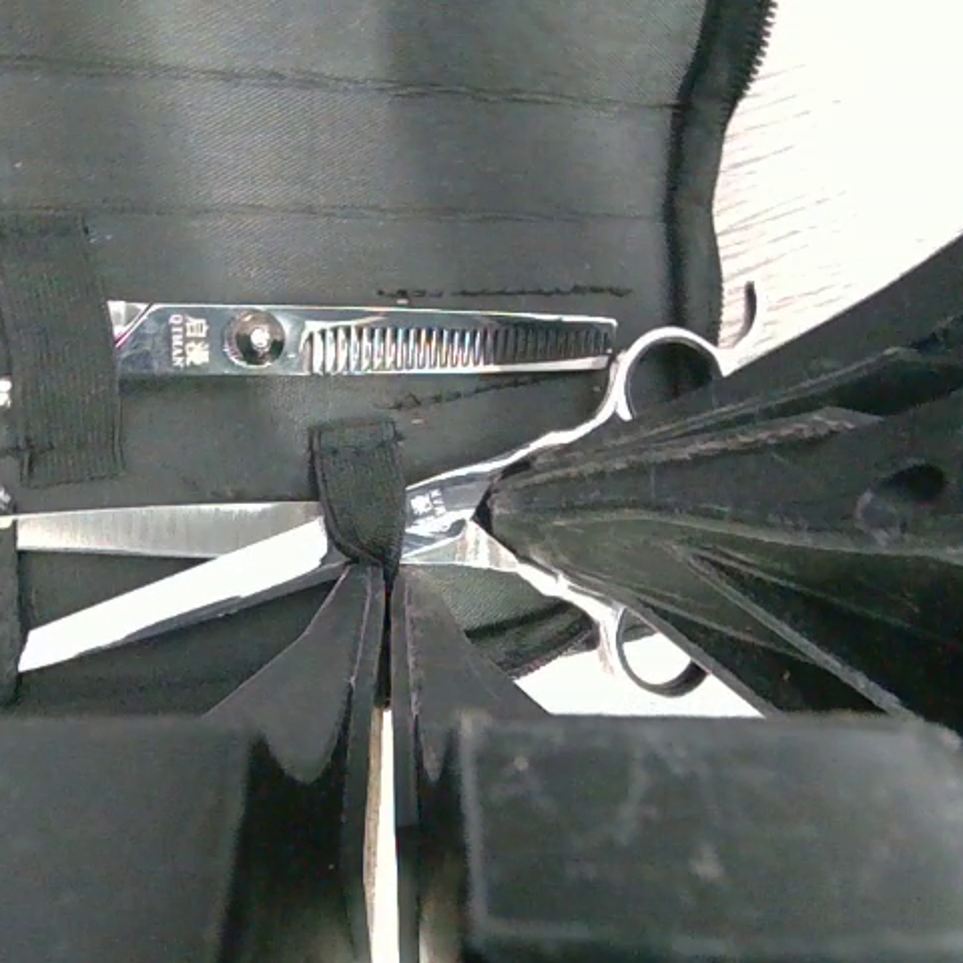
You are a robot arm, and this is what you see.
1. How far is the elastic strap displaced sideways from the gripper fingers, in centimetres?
left 5.2
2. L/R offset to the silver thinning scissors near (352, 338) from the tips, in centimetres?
left 0.5
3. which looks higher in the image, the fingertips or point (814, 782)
the fingertips
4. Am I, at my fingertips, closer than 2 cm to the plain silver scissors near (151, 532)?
no
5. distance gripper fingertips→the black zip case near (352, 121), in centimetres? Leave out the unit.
8.2
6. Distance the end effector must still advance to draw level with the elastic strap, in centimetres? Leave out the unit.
2.2
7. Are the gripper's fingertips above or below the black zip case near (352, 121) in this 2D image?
below
